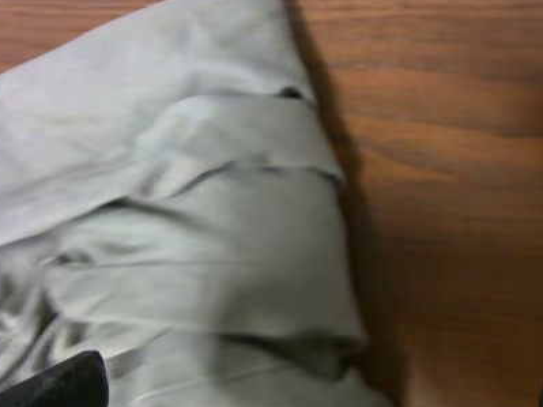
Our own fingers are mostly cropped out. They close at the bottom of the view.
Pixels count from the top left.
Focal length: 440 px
> What's the distance from my viewpoint to the cloth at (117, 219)?
19.5 cm
> Is the cloth to the gripper's left or to its right?
left
